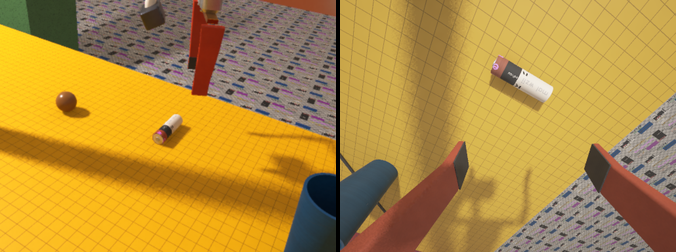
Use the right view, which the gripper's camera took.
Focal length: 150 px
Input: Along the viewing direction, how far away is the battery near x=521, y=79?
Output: Roughly 159 mm.
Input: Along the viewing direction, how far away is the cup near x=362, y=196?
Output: Roughly 195 mm.
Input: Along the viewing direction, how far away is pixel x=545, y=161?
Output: Roughly 235 mm.
